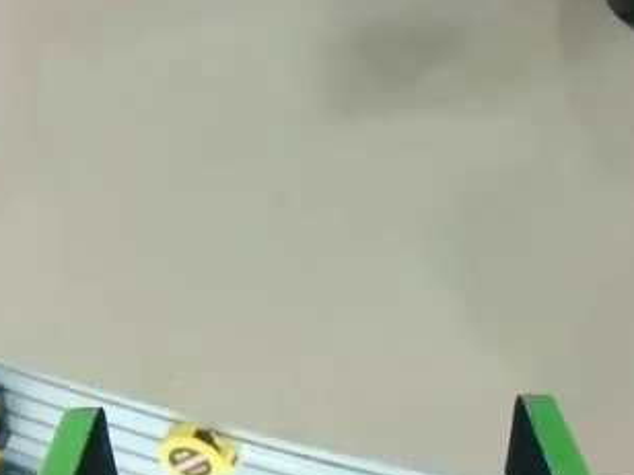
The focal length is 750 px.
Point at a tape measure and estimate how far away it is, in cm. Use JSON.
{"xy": [198, 453], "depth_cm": 61.1}
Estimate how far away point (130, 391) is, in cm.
41.9
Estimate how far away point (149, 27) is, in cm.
30.6
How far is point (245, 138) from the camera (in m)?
0.32
